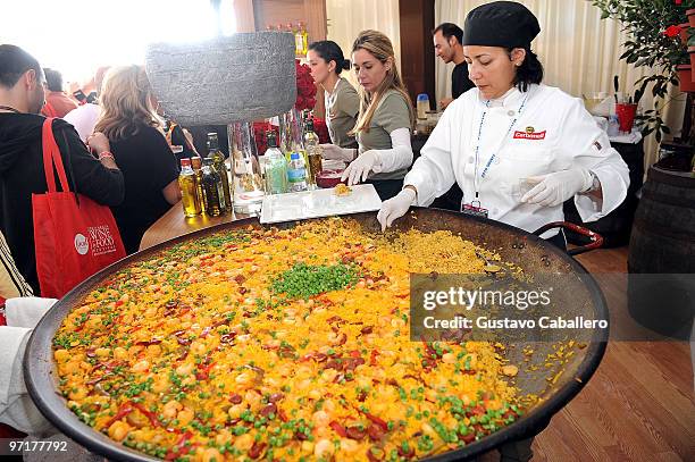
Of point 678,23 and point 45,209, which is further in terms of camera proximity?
point 678,23

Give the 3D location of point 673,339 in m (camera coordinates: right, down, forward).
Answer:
(1.95, 0.65, 2.92)

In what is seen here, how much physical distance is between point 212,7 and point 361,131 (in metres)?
2.07

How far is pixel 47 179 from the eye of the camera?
2.12 m

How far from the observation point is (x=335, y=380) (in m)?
1.13

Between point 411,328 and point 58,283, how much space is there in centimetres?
167

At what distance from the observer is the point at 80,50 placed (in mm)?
7180

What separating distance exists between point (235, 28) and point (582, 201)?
18.5 feet

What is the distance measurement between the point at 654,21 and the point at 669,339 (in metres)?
2.16

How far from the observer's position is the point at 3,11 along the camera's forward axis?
254 inches

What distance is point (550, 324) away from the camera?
1.30 meters

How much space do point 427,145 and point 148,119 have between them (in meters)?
1.70

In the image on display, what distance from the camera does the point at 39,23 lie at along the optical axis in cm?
673

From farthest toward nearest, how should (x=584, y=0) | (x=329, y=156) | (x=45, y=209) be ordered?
(x=584, y=0), (x=329, y=156), (x=45, y=209)

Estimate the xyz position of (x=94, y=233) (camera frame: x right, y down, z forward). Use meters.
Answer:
(-1.18, 0.01, 2.27)

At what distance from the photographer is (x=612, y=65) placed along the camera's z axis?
4.92m

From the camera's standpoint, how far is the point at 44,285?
213 centimetres

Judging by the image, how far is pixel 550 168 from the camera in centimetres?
196

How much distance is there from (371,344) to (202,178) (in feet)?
5.02

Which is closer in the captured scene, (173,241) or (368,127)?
(173,241)

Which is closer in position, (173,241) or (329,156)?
(173,241)

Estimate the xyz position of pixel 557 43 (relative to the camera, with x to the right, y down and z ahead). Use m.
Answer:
(2.39, -2.14, 5.57)

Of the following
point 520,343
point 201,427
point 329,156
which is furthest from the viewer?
point 329,156
